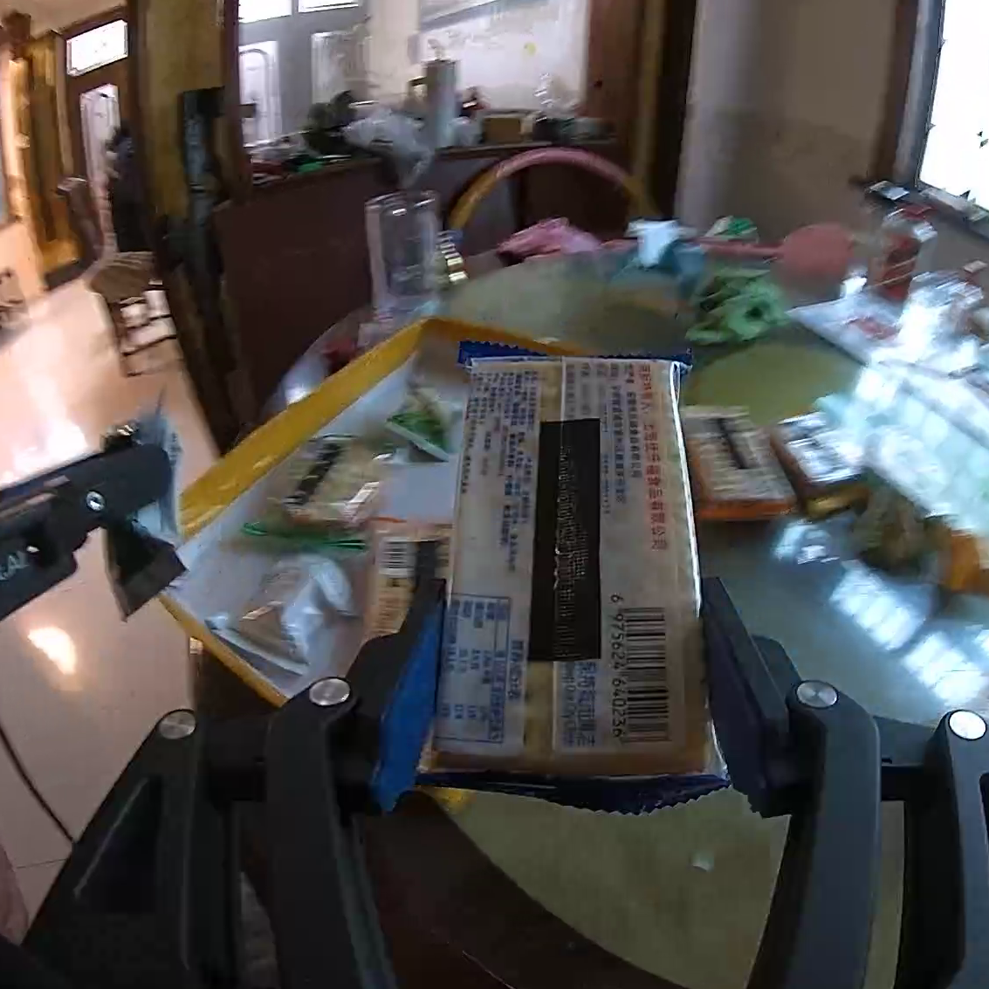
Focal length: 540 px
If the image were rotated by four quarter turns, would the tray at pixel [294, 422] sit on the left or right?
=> Left.
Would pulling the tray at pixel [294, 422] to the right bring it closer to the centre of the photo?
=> Yes.
